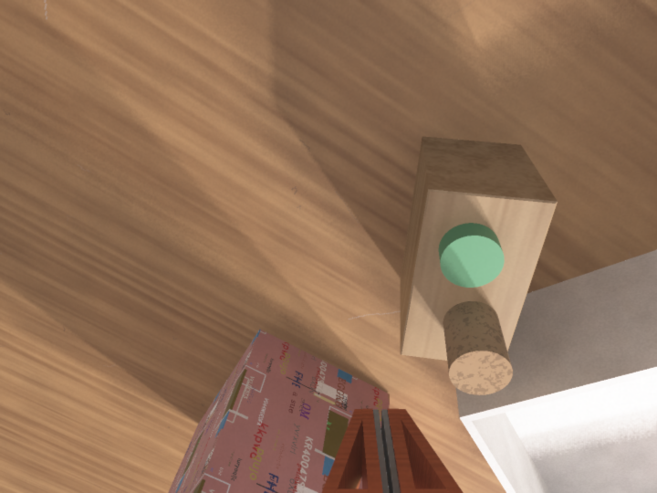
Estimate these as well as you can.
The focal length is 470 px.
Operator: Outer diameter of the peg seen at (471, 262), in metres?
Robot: 0.02m
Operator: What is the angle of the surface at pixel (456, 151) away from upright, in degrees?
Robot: 0°
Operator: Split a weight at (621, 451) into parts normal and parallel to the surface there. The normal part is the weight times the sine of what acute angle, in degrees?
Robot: 90°
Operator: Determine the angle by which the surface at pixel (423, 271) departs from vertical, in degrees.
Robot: 90°
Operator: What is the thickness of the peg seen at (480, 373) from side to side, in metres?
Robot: 0.02m
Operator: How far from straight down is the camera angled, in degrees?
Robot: 32°
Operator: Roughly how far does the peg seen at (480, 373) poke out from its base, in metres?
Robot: 0.02m
